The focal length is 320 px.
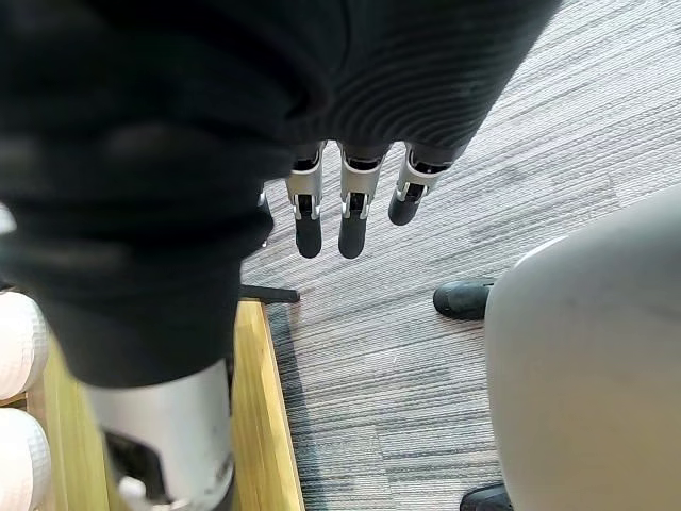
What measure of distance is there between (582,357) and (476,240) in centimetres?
43.0

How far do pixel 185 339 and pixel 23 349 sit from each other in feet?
1.006

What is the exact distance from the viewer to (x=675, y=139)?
43.2 cm

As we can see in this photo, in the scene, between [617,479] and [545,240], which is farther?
[545,240]

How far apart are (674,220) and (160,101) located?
19.0cm

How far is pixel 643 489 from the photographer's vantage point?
0.388 ft

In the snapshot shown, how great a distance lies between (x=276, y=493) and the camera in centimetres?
55.4

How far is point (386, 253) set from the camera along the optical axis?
1.999 ft

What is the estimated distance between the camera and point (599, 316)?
0.138 meters

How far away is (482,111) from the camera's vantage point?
0.077 metres

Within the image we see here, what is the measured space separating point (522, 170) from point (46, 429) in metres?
0.669

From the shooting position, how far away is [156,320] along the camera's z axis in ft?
0.160

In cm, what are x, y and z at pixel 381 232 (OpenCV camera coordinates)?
(9.6, -6.8, 61.7)

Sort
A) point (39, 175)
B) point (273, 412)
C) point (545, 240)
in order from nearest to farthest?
point (39, 175) < point (545, 240) < point (273, 412)

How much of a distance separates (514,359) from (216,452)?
0.492 ft

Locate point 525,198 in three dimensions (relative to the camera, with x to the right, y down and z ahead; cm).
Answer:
(30.9, -11.0, 51.1)

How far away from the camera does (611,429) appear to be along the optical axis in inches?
5.04

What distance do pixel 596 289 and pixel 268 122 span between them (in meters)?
0.160

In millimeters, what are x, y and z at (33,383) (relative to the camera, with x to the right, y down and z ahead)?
(-242, 94, 258)

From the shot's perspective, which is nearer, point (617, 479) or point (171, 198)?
point (171, 198)

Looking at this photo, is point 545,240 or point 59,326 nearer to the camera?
point 59,326

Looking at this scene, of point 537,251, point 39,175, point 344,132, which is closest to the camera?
point 39,175

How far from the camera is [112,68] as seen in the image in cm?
3.5
